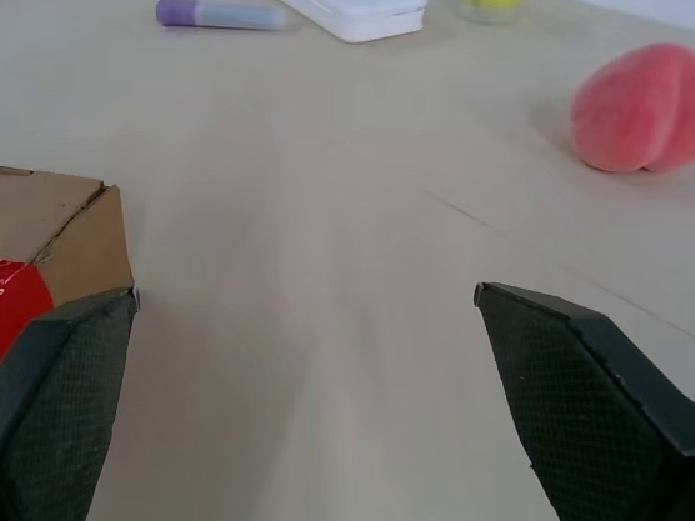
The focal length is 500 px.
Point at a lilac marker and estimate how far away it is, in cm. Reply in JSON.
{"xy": [174, 11], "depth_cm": 41.7}
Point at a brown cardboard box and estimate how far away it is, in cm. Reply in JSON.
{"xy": [58, 223], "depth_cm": 15.7}
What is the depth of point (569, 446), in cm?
7.2
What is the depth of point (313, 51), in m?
0.39
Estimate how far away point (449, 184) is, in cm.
26.7
